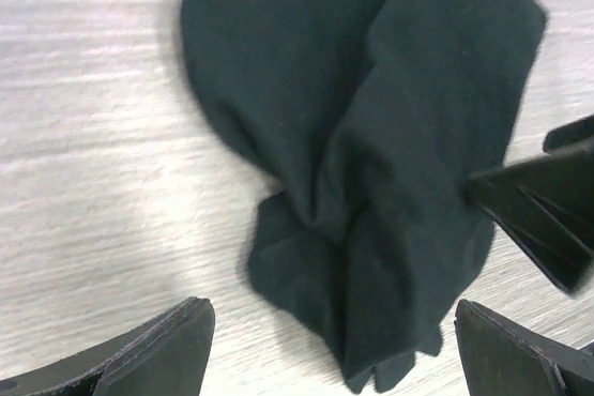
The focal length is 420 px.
- lens-to-black cloth near (x=369, y=102) distance: 208 millimetres.
- gripper lateral delta to the black cloth near (x=369, y=102): Right by 17 millimetres.
